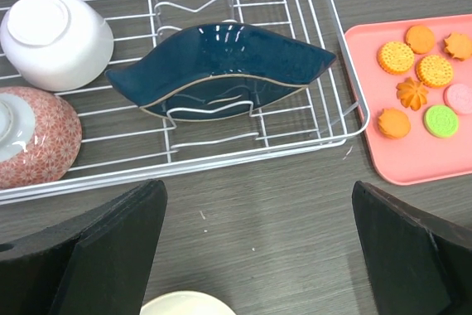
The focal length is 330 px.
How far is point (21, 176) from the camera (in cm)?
30.5
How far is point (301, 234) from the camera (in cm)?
36.3
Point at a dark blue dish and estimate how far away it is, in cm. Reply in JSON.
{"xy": [219, 68], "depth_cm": 26.2}
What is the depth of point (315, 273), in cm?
35.2
